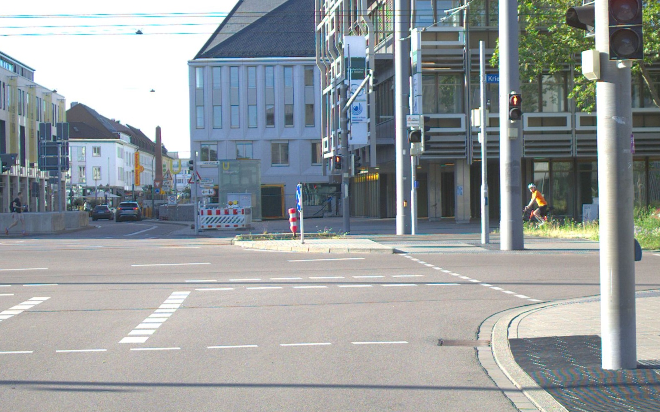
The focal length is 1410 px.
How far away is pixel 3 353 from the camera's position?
1277 centimetres

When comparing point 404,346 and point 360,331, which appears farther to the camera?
point 360,331

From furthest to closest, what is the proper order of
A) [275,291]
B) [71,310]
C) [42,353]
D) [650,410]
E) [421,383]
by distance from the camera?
[275,291], [71,310], [42,353], [421,383], [650,410]

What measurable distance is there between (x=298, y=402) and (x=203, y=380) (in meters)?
1.37

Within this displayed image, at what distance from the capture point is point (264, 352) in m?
12.9

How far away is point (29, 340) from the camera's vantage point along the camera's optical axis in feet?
45.7

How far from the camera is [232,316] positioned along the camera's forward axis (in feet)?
54.1

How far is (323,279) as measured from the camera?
22721mm

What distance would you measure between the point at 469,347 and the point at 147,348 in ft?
9.95

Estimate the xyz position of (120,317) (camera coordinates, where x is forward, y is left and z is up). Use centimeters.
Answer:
(1640, 243, -129)

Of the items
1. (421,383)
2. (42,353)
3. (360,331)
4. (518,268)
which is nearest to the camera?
(421,383)

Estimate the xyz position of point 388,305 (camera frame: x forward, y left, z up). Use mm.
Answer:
(17897, -741, -1259)

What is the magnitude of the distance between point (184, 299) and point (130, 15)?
53.9ft

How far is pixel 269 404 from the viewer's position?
9.93 metres

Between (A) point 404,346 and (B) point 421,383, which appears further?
(A) point 404,346

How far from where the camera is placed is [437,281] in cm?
2198

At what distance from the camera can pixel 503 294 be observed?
19.7 metres

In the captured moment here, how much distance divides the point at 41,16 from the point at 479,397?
25522mm

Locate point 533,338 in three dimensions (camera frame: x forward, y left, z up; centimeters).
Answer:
(1394, -201, -131)

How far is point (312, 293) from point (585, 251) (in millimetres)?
10336

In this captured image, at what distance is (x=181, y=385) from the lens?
35.6 feet

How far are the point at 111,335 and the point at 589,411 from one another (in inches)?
247

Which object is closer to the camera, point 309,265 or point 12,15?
point 309,265
